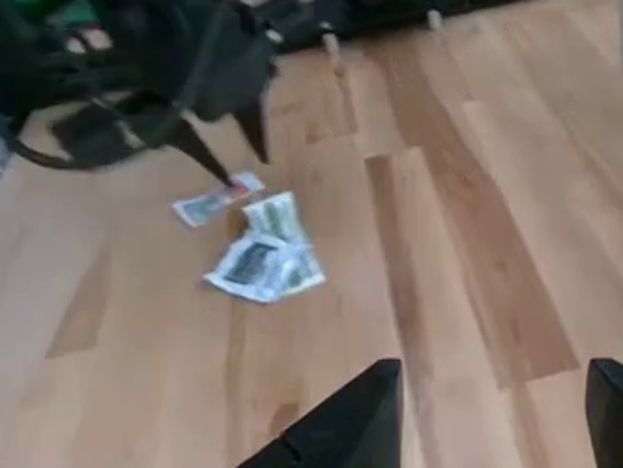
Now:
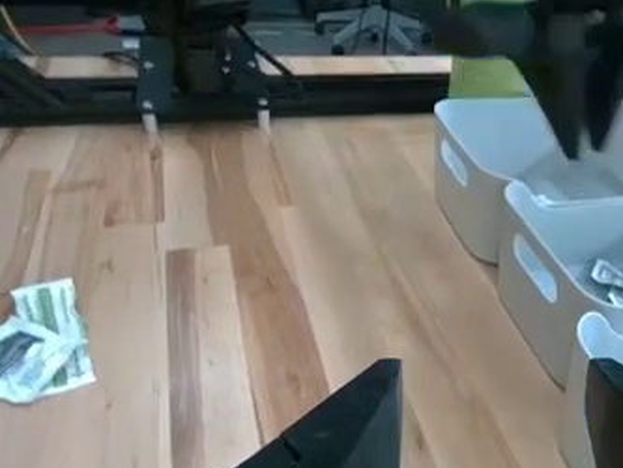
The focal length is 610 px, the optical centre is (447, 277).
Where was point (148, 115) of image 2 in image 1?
[328, 34]
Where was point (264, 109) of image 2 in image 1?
[433, 10]
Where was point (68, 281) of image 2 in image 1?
[287, 195]
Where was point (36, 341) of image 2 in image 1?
[271, 249]
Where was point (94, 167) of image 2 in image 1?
[289, 92]
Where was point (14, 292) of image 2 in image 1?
[245, 209]
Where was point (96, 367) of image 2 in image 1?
[323, 268]
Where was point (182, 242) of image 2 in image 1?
[377, 149]
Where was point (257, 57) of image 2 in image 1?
out of view
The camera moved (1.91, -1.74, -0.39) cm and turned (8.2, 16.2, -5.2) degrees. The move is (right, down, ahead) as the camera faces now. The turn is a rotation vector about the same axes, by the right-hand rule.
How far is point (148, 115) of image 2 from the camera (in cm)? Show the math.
In image 1: (328, 34)
Lens distortion: small
With the camera's turn undone = (328, 34) rotated by (-8.2, -16.2, 5.2) degrees = (165, 95)
Shift in y = 95 - 115 = -20 px
Pixels from centre = 95 - 277 = -182 px
Depth = (focal length · move down - pixels from centre · move ahead) / shift = (610 · (-1.74) - (-182) · (-0.39)) / (-20) = (-1061.4 - 70.98) / (-20) = -1132.38 / (-20) = 56.6 cm
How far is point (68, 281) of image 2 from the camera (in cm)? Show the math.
In image 1: (287, 195)
Lens distortion: small
With the camera's turn undone = (287, 195) rotated by (-8.2, -16.2, 5.2) degrees = (91, 254)
Shift in y = 254 - 281 = -27 px
Pixels from centre = 254 - 277 = -23 px
Depth = (focal length · move down - pixels from centre · move ahead) / shift = (610 · (-1.74) - (-23) · (-0.39)) / (-27) = (-1061.4 - 8.97) / (-27) = -1070.37 / (-27) = 39.6 cm
